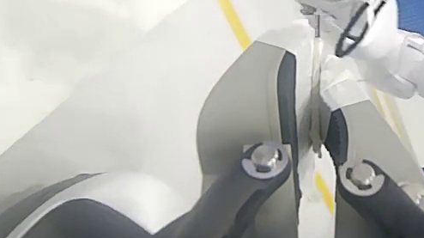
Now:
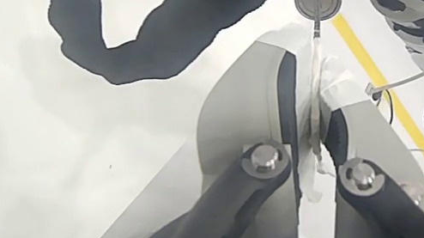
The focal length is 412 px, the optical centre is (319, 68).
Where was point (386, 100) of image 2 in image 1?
hidden
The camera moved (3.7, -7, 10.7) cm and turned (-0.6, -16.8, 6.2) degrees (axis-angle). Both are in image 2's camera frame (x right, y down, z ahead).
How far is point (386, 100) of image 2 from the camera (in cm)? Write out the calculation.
In image 1: hidden, so can't triangulate
Depth by eye: about 197.3 cm
